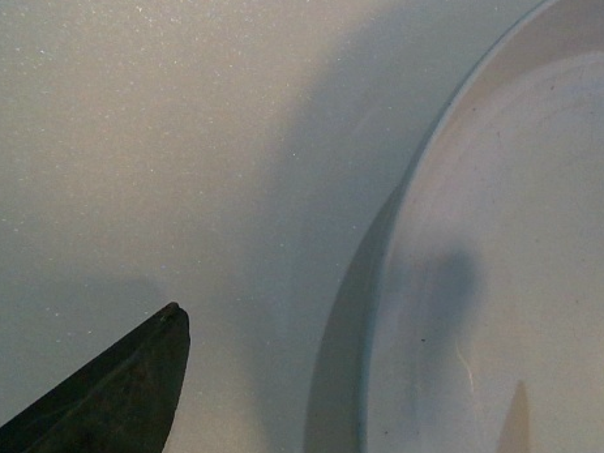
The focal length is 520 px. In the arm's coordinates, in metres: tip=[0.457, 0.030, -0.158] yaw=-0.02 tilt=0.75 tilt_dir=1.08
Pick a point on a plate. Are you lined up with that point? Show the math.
Plate: pixel (583, 238)
Spot straight below the gripper: (351, 320)
Offset right in the image ≈ 0.063 m
Offset up in the image ≈ 0.022 m
Image right, in the arm's axes = (cos(yaw), sin(yaw)) = (cos(-0.02), sin(-0.02)) = (1.000, -0.020)
Image up, in the arm's axes = (-sin(yaw), cos(yaw)) = (0.020, 1.000)
Move = offset right × image right + offset up × image up = 0.063 × (1.000, -0.020) + 0.022 × (0.020, 1.000) = (0.063, 0.021) m
Goal = tip + move = (0.457, 0.030) + (0.063, 0.021) = (0.520, 0.051) m
Distance to move = √(0.063² + 0.021²) = 0.066 m
Lined up (within 0.02 m)? 0.066 ≥ 0.02, so no
